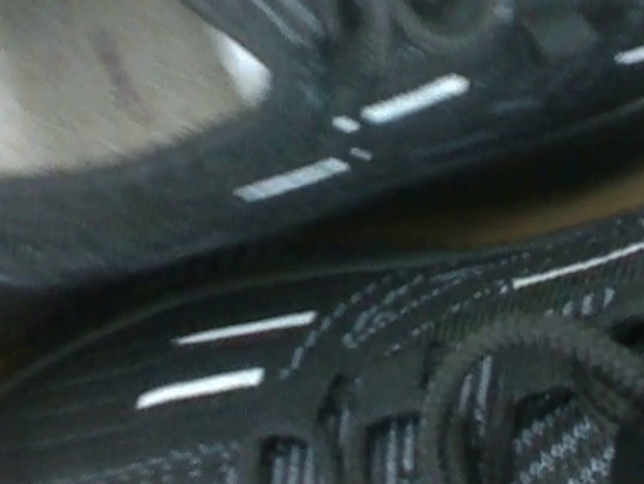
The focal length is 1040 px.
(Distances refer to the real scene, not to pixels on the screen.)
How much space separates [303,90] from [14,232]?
0.058m

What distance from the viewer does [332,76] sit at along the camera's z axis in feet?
0.529

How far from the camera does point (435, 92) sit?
0.178m

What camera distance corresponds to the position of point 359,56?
161mm

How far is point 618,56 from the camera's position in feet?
0.649

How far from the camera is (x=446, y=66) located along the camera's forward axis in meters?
0.173

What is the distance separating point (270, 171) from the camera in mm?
176

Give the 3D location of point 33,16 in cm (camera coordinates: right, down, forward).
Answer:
(-5.8, -4.5, 21.1)

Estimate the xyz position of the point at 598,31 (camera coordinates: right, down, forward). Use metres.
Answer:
(0.050, -0.038, 0.190)

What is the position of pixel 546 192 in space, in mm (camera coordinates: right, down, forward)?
(51, -11, 238)

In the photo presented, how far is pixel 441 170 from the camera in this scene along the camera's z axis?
204 millimetres

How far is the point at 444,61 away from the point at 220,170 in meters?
0.041

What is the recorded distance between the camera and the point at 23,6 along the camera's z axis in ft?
0.692

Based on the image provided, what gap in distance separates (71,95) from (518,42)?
9.0cm

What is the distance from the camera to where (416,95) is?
0.575ft

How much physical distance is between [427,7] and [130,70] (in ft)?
0.238

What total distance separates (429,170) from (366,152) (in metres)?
0.022

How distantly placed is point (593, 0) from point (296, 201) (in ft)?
0.205
